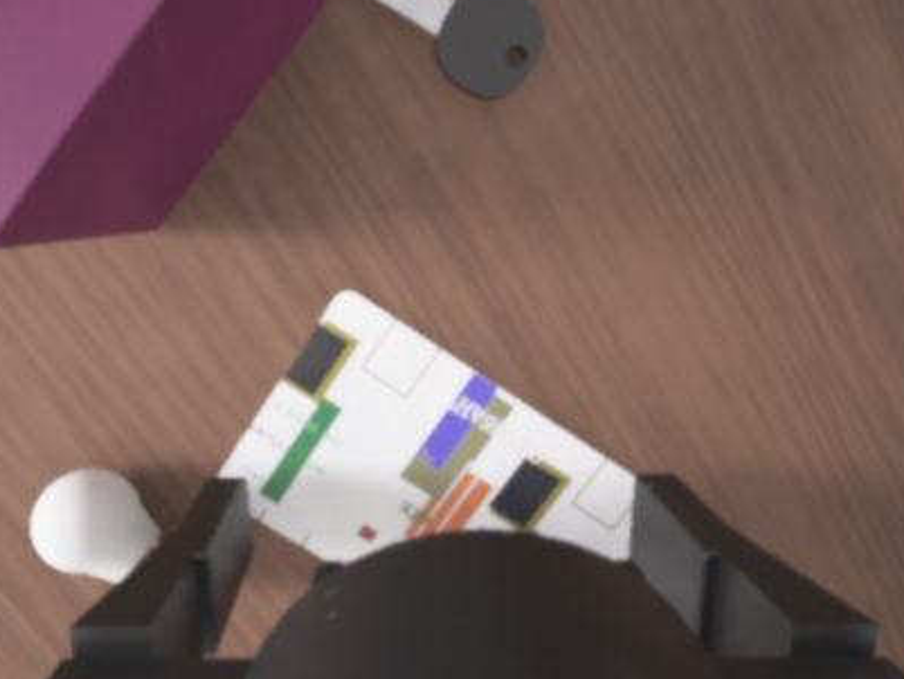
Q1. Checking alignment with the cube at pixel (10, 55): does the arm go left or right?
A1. left

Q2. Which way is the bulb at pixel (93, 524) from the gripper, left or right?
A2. left

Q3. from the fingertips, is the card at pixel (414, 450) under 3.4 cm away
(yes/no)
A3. yes

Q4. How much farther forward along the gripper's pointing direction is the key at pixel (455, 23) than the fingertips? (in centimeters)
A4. 0.6 cm

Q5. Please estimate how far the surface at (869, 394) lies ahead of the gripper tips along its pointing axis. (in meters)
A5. 0.010 m

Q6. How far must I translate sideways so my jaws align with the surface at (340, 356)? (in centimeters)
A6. 2.1 cm left

